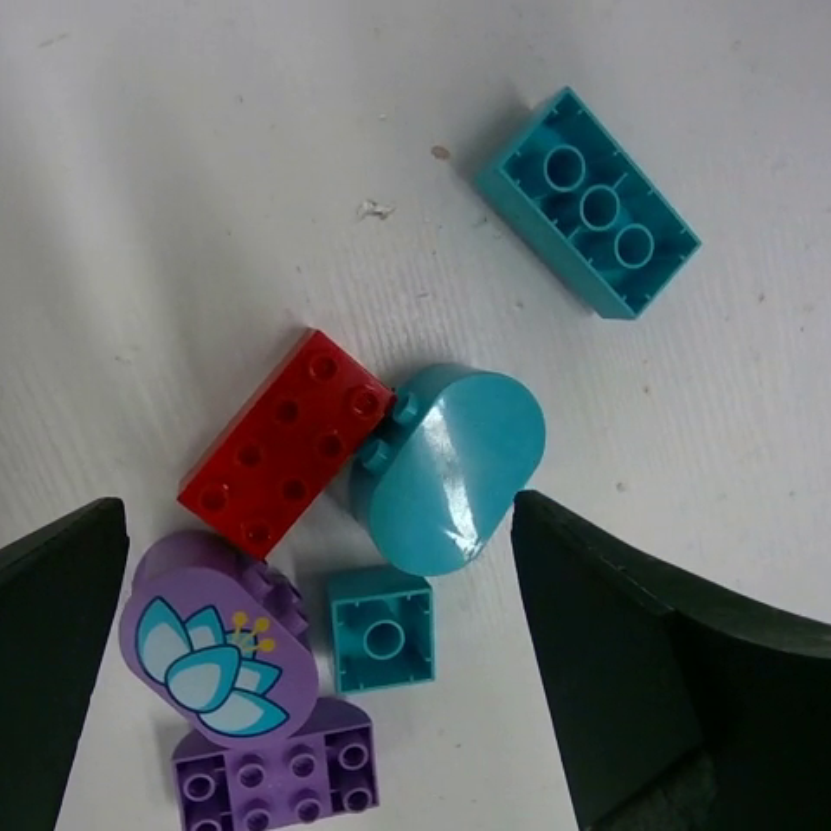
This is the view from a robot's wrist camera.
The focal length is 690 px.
Operator: The small teal brick near column 565, row 186 gets reached by a sideways scan starting at the image centre if the scan goes which way, right or left?
1: right 2: left
Robot: 1: right
Operator: When the small teal brick near column 565, row 186 is pulled away from the purple lego near column 213, row 627, which side of the small teal brick near column 565, row 186 goes last, left or right?
1: right 2: left
Robot: 2: left
